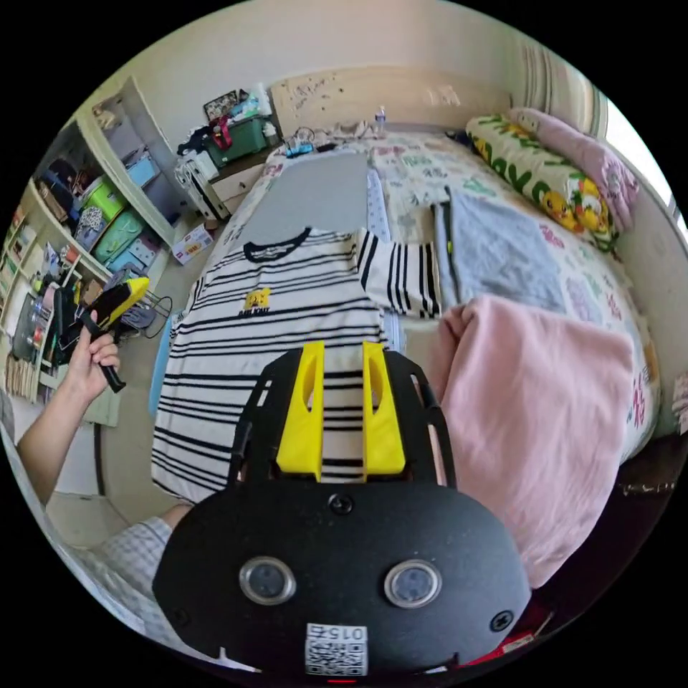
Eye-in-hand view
**Do you think the spot at pixel 394,303 or the spot at pixel 377,173 is closer to the camera?**
the spot at pixel 394,303

**Work out how far the spot at pixel 171,385 is from the camera's viewpoint.**
687 mm

**How far does the camera sit from the spot at pixel 179,258?**
2266 mm

**what depth is the spot at pixel 421,261 at**
692 mm

**How far away does the spot at pixel 256,371 sit from the point where this was shot?**
631 mm

